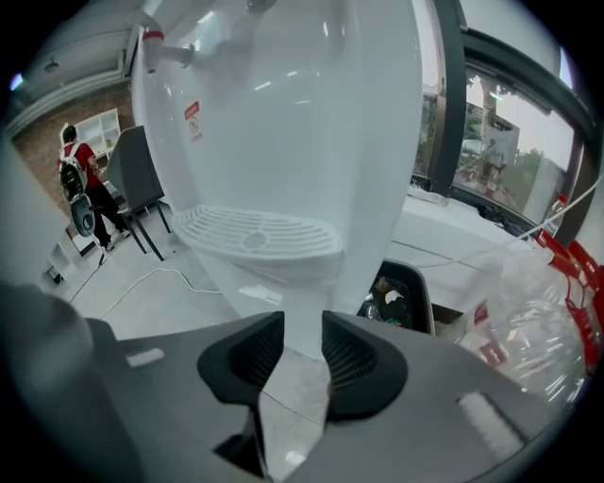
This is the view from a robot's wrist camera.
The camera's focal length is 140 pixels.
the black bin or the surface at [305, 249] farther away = black bin
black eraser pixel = Black eraser not found
